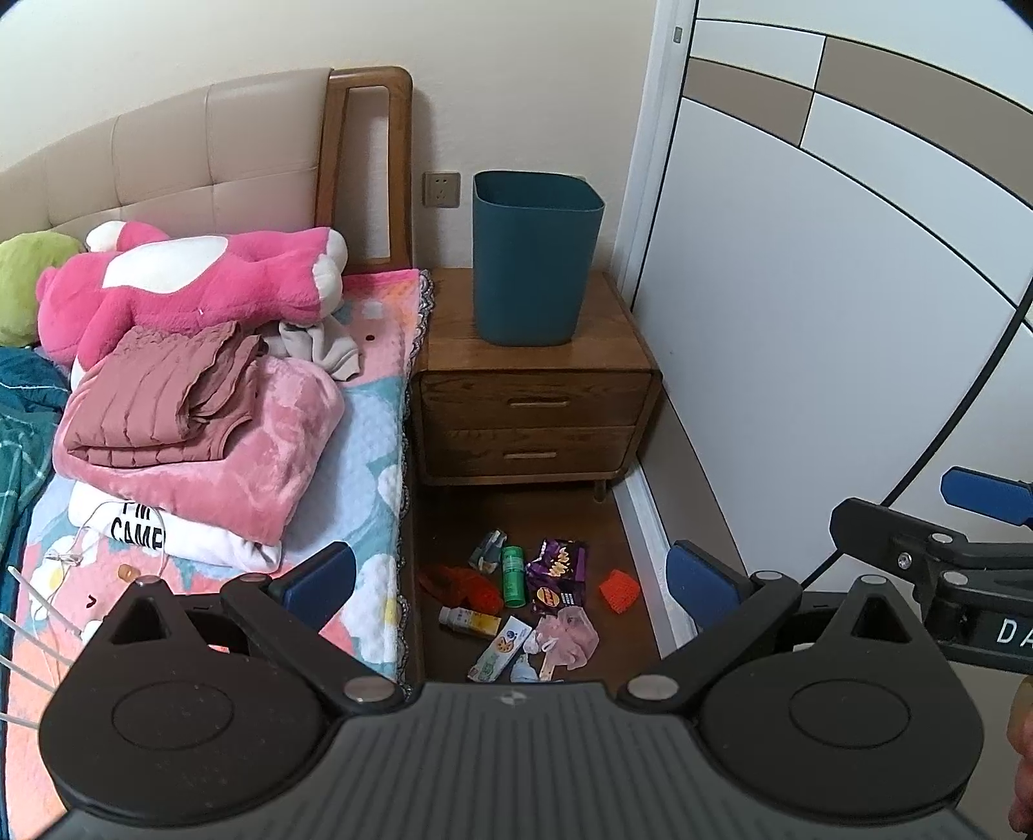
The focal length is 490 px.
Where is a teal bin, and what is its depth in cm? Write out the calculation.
Pixel: (533, 259)
Edge pixels: (472, 257), (592, 260)
Apparent size = √((592 − 472)² + (260 − 257)²) = 120 px
Actual size ≈ 21.0 cm
Distance = focal length × actual size / apparent size = 490 × 21.0 / 120 = 85.8 cm
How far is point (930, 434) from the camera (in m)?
0.369
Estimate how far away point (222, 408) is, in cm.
52.6
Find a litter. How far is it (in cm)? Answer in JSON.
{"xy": [513, 578], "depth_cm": 104.8}
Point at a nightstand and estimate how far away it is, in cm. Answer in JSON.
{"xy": [536, 401], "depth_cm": 97.0}
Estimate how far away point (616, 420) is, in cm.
103.9
